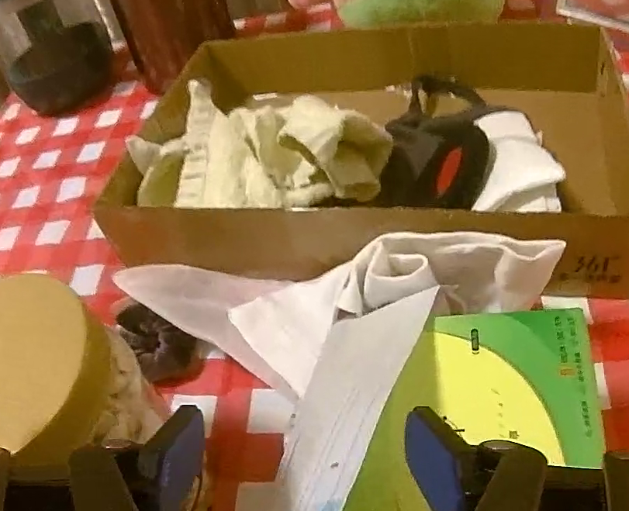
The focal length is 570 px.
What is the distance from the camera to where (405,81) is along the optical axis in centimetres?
47.0

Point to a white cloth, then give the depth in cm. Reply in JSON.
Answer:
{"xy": [352, 302], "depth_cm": 25.7}

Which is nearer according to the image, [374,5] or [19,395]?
[19,395]

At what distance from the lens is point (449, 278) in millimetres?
264

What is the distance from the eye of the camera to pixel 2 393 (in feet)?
0.602

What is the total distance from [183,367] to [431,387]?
17.9cm

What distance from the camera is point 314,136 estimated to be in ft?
1.053

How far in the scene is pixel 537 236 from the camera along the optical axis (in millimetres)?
280

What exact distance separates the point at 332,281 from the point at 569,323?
0.460 ft

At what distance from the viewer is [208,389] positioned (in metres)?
0.327

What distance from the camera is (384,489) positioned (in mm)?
181

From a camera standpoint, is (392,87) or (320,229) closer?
(320,229)

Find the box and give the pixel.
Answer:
(382, 229)

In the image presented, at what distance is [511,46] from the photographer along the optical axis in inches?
16.53

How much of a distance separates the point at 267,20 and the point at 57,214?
1.113 ft

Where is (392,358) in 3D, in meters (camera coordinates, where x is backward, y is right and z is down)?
(-0.201, 0.028, 0.036)

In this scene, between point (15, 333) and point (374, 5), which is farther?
point (374, 5)

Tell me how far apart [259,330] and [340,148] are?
4.96 inches

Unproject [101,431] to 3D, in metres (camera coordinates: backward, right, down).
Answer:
(-0.195, -0.078, 0.064)
